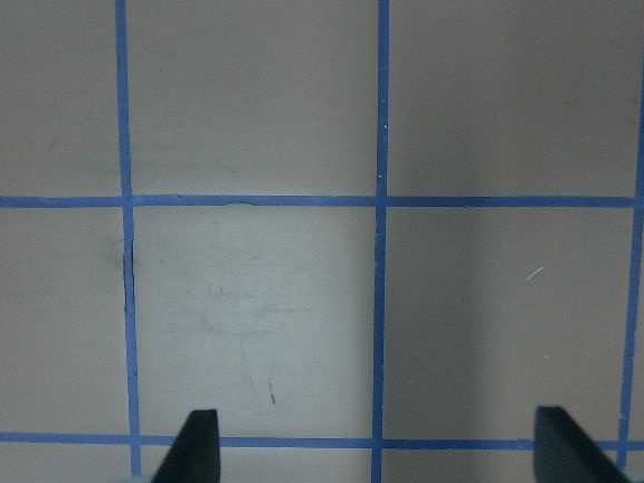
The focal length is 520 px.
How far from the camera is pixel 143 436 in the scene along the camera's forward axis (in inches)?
20.46

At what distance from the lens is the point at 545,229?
1.571 feet

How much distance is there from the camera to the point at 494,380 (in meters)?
0.498

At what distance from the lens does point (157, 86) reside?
479 mm

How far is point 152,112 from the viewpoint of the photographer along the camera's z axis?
482 millimetres

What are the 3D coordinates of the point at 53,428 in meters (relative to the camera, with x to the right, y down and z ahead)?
(-0.267, 0.186, 0.523)

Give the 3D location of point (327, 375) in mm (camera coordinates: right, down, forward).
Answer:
(5, 130, 504)

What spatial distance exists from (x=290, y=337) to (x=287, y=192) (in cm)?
13.9

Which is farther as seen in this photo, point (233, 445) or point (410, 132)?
point (233, 445)

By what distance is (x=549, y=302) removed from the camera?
19.16 inches

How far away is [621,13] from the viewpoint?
45.3 centimetres

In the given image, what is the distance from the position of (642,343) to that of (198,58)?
1.629 feet

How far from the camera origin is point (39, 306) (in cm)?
50.9

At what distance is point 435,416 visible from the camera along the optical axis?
50.4 cm

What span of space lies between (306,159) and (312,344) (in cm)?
17.8

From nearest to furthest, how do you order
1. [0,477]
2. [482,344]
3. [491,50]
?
[491,50], [482,344], [0,477]

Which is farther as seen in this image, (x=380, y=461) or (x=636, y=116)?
(x=380, y=461)

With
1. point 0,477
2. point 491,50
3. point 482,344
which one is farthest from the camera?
point 0,477

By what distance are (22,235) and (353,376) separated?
13.59 inches

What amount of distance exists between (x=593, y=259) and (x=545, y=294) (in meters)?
0.055

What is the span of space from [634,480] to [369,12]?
0.516 meters

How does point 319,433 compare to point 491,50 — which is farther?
point 319,433

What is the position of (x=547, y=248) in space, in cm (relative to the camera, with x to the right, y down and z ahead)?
(21.2, 0.7, 48.1)
